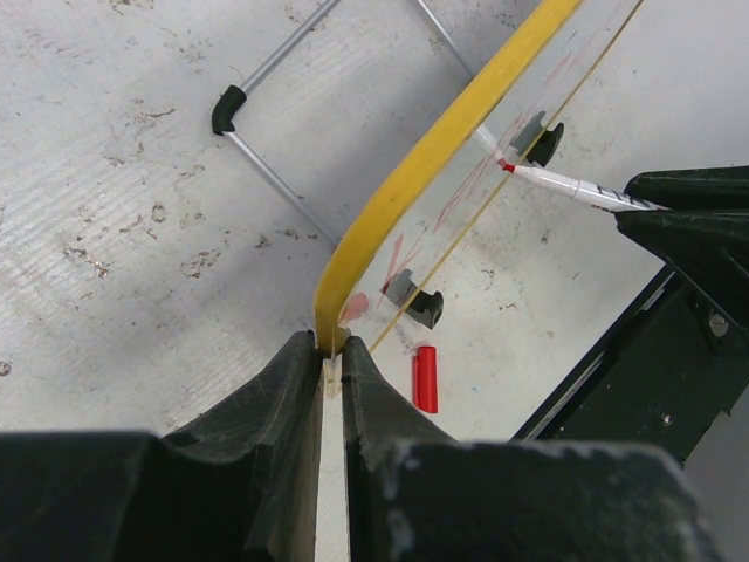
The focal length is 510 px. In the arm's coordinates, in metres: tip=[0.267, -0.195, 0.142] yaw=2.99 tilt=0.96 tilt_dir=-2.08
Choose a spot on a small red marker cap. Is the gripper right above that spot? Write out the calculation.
Small red marker cap: pixel (424, 362)
Spot straight below the gripper: (229, 317)
Error right in the picture ≈ 0.120 m
Error up in the picture ≈ -0.030 m
Picture right, in the arm's axes = (cos(yaw), sin(yaw)) = (cos(2.99), sin(2.99)) = (-0.989, 0.151)
Picture up, in the arm's axes = (-sin(yaw), cos(yaw)) = (-0.151, -0.989)
Move = error right * picture right + error up * picture up = 0.120 * (-0.989, 0.151) + (-0.030) * (-0.151, -0.989) = (-0.114, 0.048) m
Goal = tip + move = (0.267, -0.195) + (-0.114, 0.048) = (0.153, -0.147) m
Length of the move = sqrt((-0.114)^2 + 0.048^2) = 0.124 m
Lined up (within 0.02 m)? 0.124 >= 0.02, so no
